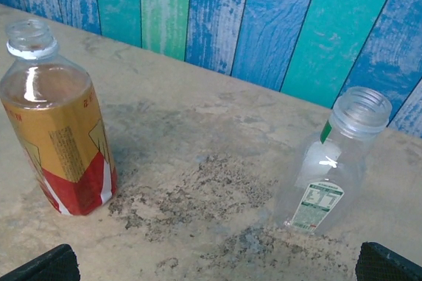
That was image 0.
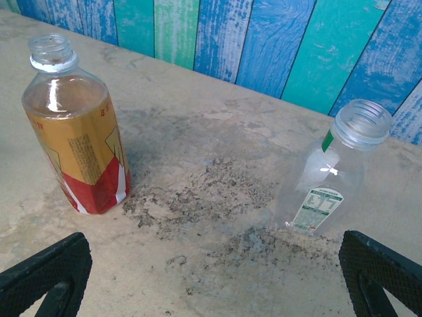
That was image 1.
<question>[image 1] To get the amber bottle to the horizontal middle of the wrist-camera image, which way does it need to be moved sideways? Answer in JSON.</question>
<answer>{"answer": "right"}</answer>
